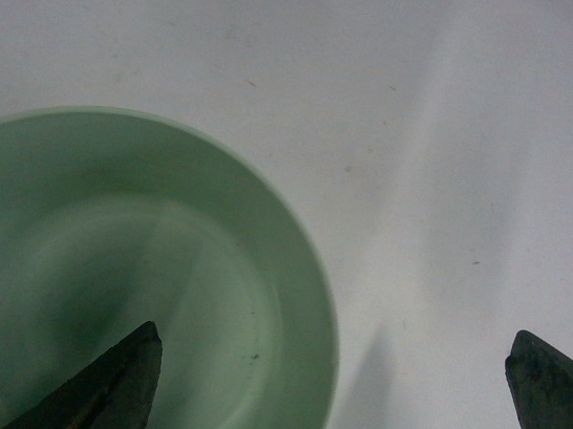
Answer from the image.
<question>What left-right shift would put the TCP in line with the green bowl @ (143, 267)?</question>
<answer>Left by 5.9 cm</answer>
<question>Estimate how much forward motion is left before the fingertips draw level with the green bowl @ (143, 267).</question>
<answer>3.5 cm</answer>
